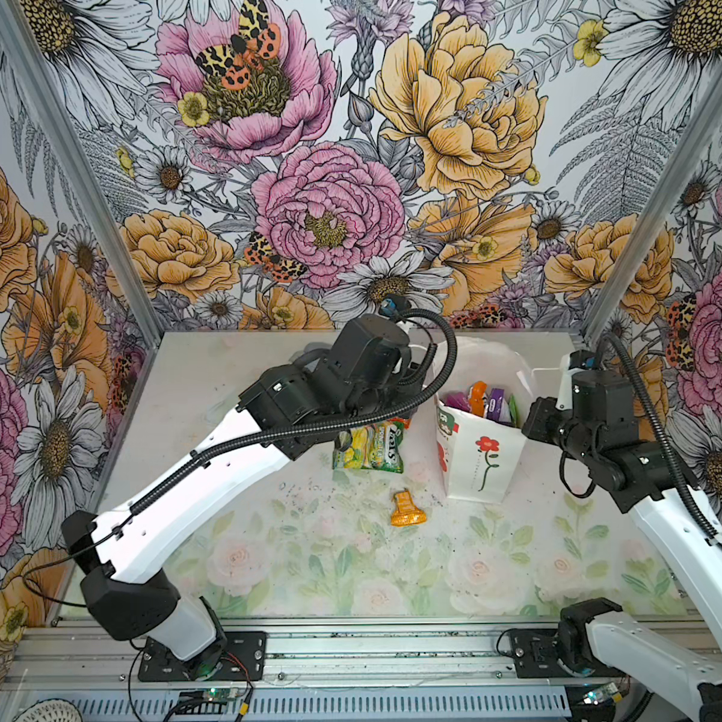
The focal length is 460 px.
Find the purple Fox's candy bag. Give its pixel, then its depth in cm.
(494, 402), 85.7 cm
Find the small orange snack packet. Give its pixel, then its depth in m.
(406, 514), 0.900 m
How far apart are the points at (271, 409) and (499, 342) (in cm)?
55.9
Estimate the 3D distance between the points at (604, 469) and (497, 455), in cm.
26.6
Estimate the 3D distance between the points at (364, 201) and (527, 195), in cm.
35.1
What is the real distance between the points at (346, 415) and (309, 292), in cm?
76.5
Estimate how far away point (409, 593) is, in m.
0.821
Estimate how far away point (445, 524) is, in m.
0.903
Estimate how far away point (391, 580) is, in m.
0.836
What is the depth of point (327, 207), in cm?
99.2
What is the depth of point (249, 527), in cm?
89.2
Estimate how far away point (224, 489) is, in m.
0.422
